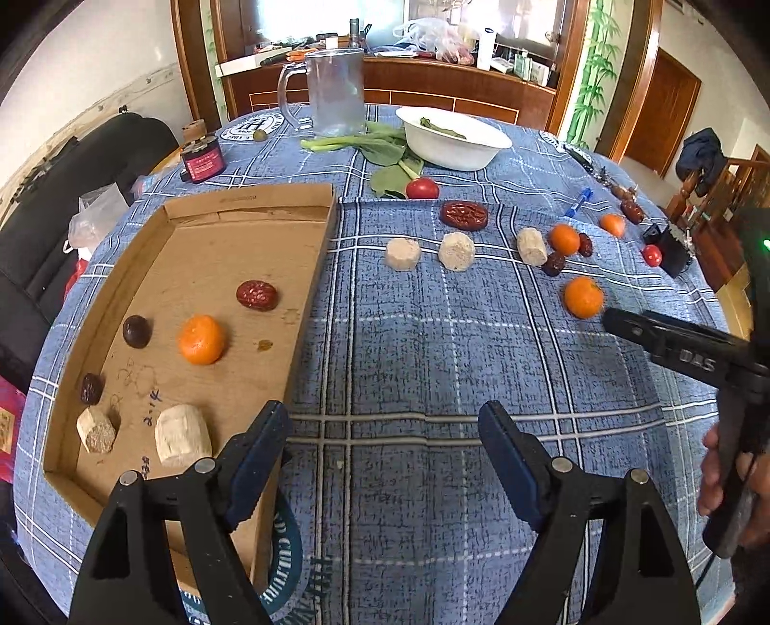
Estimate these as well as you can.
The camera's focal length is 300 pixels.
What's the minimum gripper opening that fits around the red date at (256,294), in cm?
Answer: 2.2cm
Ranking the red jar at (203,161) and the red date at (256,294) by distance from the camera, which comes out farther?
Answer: the red jar
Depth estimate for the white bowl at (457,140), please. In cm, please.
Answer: 26.5cm
